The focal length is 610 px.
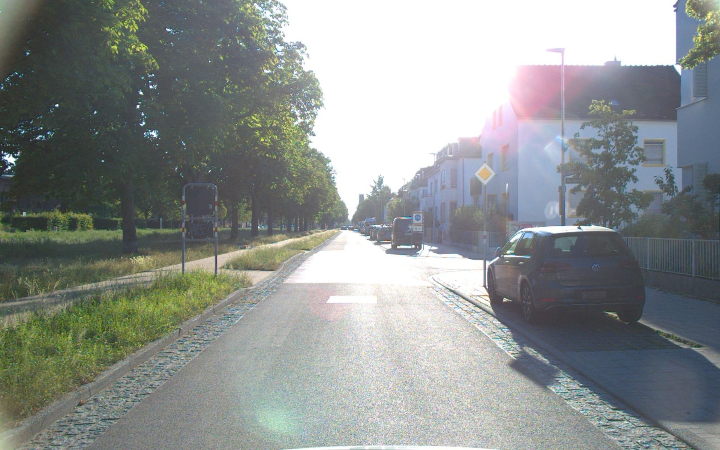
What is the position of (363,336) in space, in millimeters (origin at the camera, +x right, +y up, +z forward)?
(-35, -1422, 7811)

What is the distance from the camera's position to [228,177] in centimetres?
4308

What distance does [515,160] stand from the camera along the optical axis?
36.7 m

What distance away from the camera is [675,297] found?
39.2 feet

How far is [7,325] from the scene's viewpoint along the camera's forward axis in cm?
686

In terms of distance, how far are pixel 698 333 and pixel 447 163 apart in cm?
4897

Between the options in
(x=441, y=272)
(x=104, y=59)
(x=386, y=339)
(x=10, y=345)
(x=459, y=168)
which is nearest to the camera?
(x=10, y=345)

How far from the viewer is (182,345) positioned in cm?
747

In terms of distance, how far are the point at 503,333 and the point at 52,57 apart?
11597 millimetres

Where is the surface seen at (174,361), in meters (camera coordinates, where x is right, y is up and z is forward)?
(-2.08, -1.45, 6.59)

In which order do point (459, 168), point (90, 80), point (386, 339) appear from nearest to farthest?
point (386, 339) → point (90, 80) → point (459, 168)

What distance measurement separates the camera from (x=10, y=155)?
63.7 ft

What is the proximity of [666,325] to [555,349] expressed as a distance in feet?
8.41

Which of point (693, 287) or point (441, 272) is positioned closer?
point (693, 287)

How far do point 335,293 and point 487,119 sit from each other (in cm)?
3354

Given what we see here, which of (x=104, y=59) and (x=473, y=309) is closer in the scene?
(x=473, y=309)

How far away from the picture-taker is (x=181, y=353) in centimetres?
695

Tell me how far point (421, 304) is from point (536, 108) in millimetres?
28272

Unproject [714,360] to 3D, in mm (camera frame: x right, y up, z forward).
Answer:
(3841, -1460, 6680)

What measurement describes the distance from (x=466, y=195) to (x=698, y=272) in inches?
1686

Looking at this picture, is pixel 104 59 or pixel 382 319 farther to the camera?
pixel 104 59

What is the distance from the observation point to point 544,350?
744 cm

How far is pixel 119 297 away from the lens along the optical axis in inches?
365
